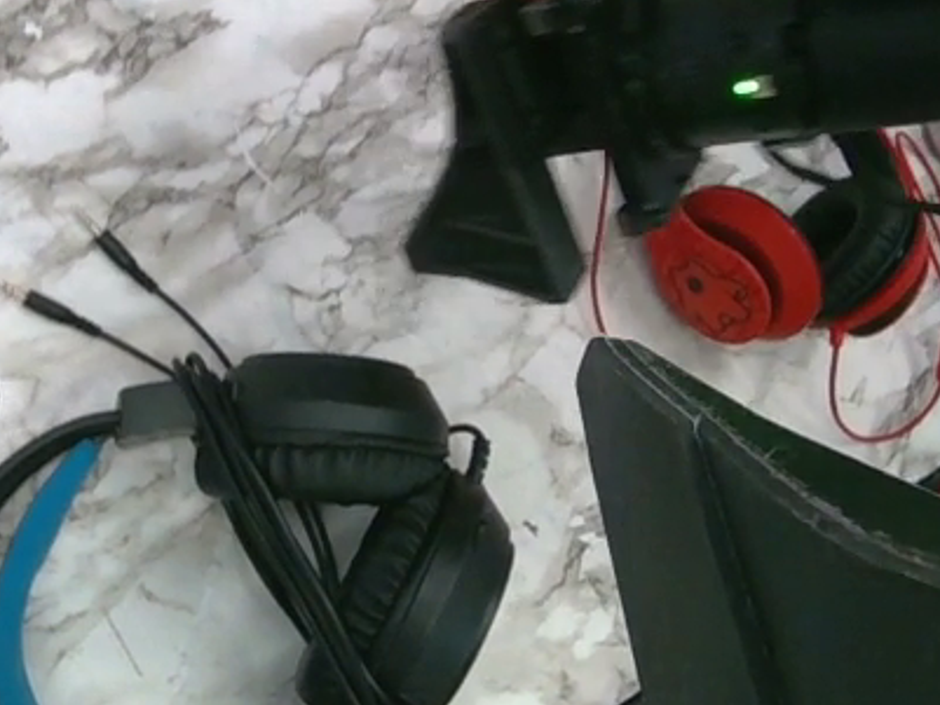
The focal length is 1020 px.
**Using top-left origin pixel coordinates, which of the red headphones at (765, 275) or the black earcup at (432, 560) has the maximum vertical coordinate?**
the black earcup

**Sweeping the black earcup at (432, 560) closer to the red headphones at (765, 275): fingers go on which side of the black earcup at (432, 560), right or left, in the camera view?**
left

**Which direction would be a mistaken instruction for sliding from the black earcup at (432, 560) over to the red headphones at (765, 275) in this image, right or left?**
left

